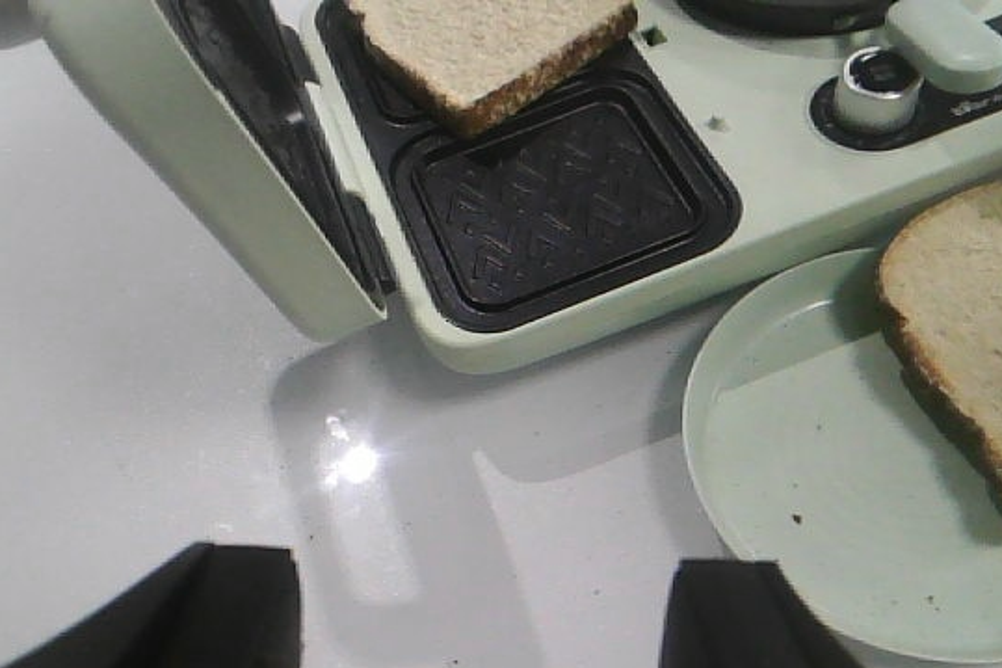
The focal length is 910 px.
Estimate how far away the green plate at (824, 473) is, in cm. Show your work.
True size ≈ 17.0 cm
Opposite edges: (733, 307), (999, 659)
Size in pixels = √((999 - 733)² + (659 - 307)²) = 441 px
Distance = focal length · true size / size in pixels = 910 · 17.0 / 441 = 35.1 cm
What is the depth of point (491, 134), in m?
0.43
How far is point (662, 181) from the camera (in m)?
0.41
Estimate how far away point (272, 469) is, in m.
0.42
